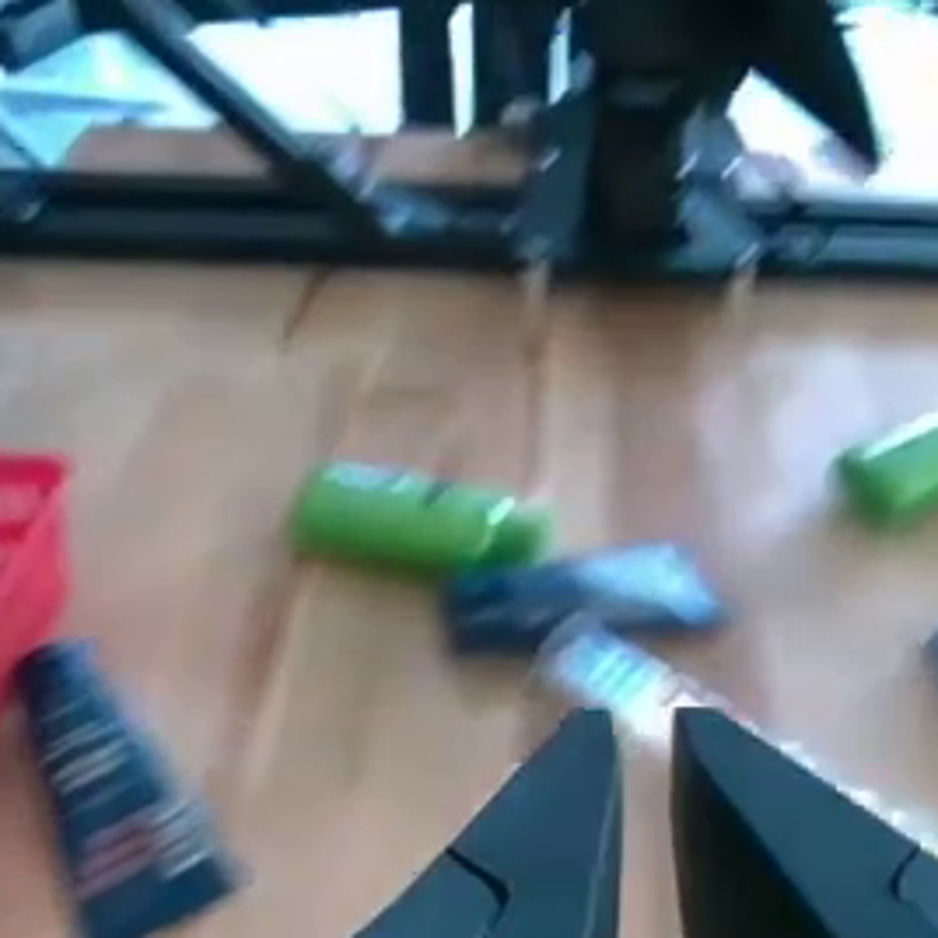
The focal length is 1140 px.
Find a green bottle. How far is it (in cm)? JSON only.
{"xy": [400, 519], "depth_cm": 43.0}
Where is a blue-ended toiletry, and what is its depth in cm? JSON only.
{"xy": [152, 873], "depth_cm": 33.3}
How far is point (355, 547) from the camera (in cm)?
43.4
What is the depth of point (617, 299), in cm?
59.9
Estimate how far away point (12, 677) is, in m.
0.37
